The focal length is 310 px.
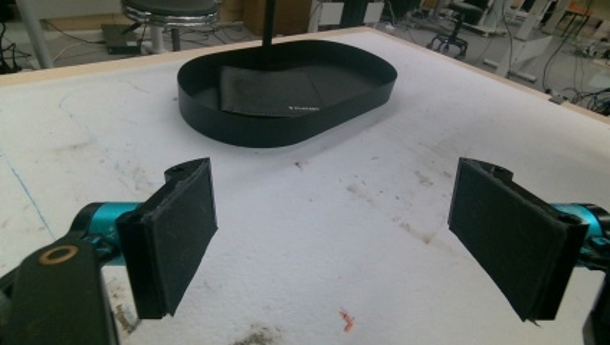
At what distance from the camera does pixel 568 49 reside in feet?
11.565

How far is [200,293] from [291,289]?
5.0cm

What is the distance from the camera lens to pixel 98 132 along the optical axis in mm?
262

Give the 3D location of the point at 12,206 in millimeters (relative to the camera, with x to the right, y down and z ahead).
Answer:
(-182, 21, 193)

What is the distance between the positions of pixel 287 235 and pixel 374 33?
0.615m

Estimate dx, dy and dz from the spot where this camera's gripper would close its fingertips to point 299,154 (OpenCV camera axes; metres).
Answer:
(-0.014, -0.024, 0.173)

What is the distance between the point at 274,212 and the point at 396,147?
16.3 cm

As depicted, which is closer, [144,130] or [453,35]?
[144,130]

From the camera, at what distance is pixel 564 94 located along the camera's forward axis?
8.160 feet

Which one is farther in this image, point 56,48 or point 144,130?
point 56,48

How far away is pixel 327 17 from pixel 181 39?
1.043 metres

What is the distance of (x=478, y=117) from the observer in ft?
1.398

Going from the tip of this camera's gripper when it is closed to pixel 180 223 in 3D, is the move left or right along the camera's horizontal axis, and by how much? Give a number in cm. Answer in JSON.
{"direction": "left", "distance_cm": 4.1}

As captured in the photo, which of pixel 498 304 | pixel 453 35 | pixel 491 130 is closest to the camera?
pixel 498 304

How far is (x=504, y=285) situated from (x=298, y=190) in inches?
7.01

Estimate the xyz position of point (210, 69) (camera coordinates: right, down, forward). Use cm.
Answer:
(-10.8, -11.8, 35.8)

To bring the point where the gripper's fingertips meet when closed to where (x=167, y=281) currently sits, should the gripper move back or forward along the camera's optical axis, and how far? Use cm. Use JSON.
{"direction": "back", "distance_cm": 4.1}

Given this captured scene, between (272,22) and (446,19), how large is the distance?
3.864 meters

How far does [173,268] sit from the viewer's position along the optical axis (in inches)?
2.97

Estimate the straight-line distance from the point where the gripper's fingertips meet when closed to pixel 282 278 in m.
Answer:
0.095

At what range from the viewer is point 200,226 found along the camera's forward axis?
0.303 ft

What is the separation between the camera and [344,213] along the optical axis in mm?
237

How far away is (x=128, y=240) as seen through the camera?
0.067 meters

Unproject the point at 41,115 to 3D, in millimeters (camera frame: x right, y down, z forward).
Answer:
(-228, -49, 268)

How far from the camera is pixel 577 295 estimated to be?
8.40 inches

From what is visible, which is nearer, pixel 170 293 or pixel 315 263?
pixel 170 293

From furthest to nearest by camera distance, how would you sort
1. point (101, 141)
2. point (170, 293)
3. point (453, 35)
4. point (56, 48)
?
point (453, 35) → point (56, 48) → point (101, 141) → point (170, 293)
